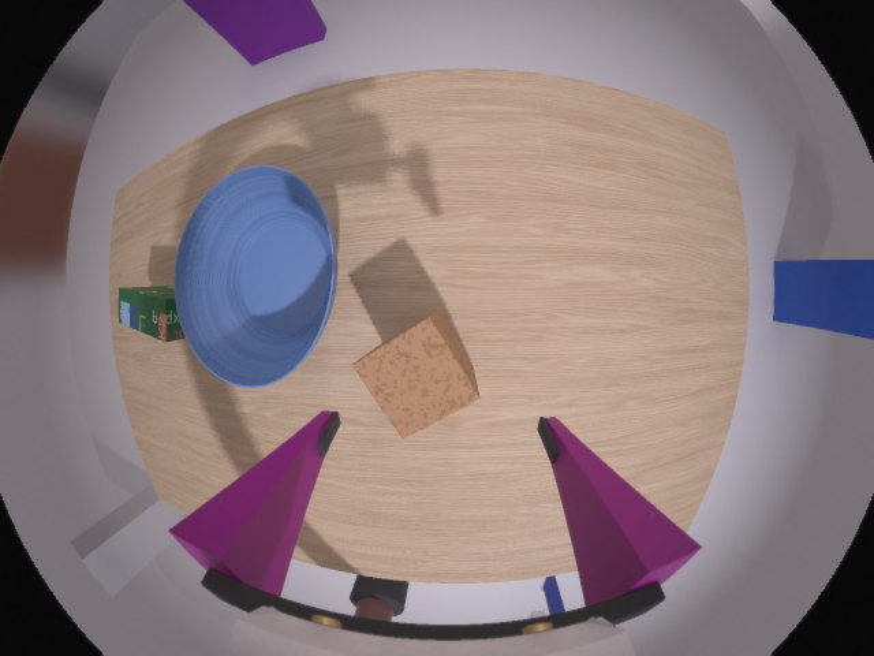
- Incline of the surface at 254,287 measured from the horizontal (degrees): 0 deg
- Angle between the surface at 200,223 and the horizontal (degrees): 72 deg
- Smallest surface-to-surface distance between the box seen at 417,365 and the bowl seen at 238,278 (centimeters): 3.2 centimetres
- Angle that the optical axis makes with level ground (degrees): 82 deg
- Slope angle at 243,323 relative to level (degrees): 57 deg
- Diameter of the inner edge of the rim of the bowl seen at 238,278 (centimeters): 18.3 centimetres
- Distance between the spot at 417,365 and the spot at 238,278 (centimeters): 23.3 centimetres
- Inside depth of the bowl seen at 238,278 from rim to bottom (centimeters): 7.1 centimetres
